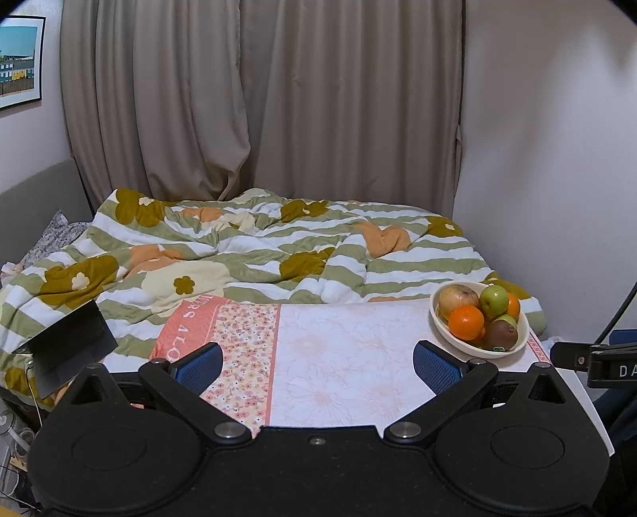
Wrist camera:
Estimate how far from the lens the spot at pixel 173,408 is. Answer in a sentence.
I'd estimate 2.7 in.

Estimate the camera's range to the spot at pixel 379,269. Tell me briefly.
Maybe 38.9 in.

Judging from the image, how far is the spot at pixel 458,216 from the spot at pixel 173,408? Tell me briefly.
63.7 in

Going by depth from the camera, is the spot at pixel 320,332 the nearer one relative to the spot at pixel 307,373?
No.

Need depth of the spot at pixel 458,216 from the camera. Answer in a sentence.
That's 56.6 in.

How far is the spot at pixel 307,373 to the spot at pixel 307,23? Tell me briefly.
Roughly 57.9 in.

Depth of the spot at pixel 348,40 from the viewer? Tell me briefly.
42.2 in or so.

depth of the spot at pixel 307,23
Tell me briefly.
Depth: 40.1 in.

